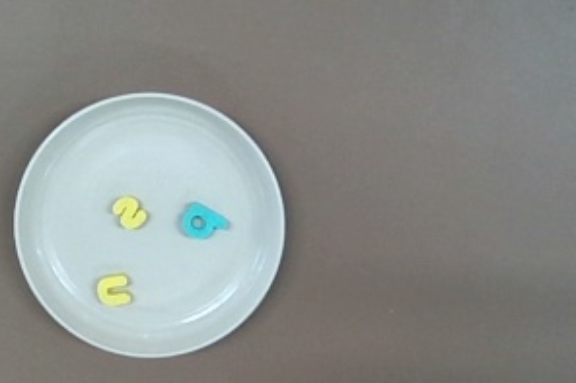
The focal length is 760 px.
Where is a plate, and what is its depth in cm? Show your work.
Pixel: (148, 214)
Endpoints: (14, 225), (283, 225)
Span in the image = 283 - 14 = 269 px
Actual span ≈ 20.1 cm
Depth = focal length × actual span / span in the image = 760 × 20.1 / 269 = 56.8 cm
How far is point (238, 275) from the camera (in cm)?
57.7
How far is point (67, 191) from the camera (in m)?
0.565
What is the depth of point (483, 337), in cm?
61.3
